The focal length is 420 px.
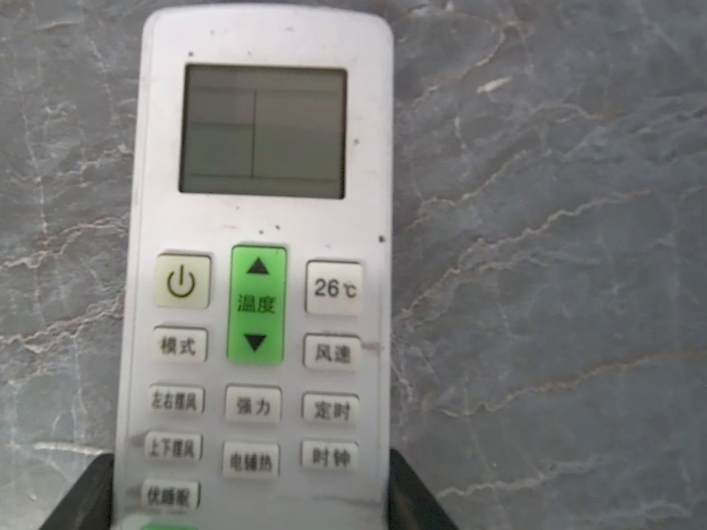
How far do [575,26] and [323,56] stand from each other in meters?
0.07

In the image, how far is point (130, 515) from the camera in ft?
0.25

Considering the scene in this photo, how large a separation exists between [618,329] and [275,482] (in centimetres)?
8.9

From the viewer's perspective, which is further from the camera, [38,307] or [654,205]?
[654,205]

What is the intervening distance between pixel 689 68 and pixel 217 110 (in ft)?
0.39

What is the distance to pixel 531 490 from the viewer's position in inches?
4.52

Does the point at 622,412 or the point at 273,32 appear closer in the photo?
the point at 273,32

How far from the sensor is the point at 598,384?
0.392ft

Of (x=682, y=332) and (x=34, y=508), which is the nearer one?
(x=34, y=508)

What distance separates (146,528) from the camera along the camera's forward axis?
77 mm

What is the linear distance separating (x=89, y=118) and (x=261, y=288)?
0.202 ft

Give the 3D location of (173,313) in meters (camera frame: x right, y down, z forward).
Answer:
(-0.036, 0.009, 0.079)

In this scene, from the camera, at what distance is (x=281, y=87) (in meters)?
0.09

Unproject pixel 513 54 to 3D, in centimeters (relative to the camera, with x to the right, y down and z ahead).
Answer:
(3.8, -5.0, 11.8)

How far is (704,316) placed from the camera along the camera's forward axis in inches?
4.96

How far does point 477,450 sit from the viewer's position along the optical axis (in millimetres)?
112

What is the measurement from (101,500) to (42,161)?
0.244ft

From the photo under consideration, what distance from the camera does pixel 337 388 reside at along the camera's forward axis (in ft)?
0.28

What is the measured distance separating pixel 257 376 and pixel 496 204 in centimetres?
7.1

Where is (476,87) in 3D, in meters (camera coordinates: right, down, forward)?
(0.029, -0.042, 0.115)

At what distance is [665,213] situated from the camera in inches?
4.91
